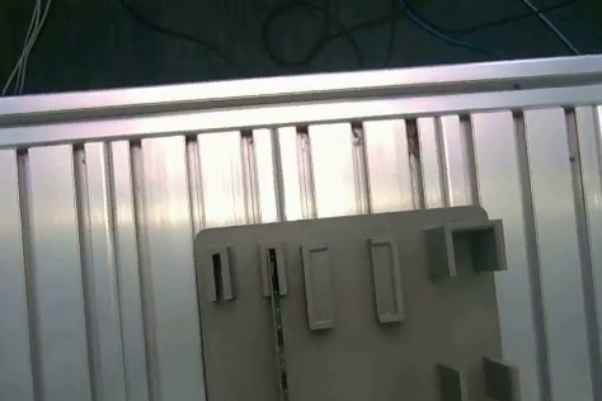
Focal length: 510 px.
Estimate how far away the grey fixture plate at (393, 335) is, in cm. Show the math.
True span ≈ 20.6 cm
Edges: (205, 371), (499, 346)
Apparent span = √((499 - 205)² + (371 - 346)²) = 295 px
Depth = focal length × true span / apparent span = 510 × 20.6 / 295 = 35.6 cm
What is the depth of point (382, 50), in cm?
121.1
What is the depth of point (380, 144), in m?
0.36
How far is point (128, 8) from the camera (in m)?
1.19
